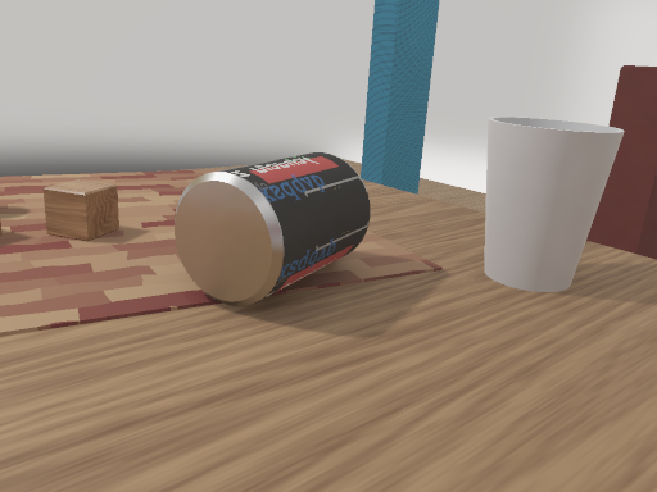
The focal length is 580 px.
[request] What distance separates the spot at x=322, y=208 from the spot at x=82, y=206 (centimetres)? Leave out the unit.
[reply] 18.2
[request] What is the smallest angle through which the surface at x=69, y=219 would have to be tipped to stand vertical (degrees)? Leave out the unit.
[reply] 0
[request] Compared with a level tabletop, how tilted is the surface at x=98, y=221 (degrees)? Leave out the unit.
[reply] 90
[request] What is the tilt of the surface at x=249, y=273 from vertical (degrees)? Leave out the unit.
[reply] 0
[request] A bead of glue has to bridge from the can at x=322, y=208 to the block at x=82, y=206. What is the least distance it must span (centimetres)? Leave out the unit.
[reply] 10.6
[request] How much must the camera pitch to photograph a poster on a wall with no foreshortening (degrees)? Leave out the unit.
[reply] 18
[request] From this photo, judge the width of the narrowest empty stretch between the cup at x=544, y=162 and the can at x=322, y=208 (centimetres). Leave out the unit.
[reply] 8.0
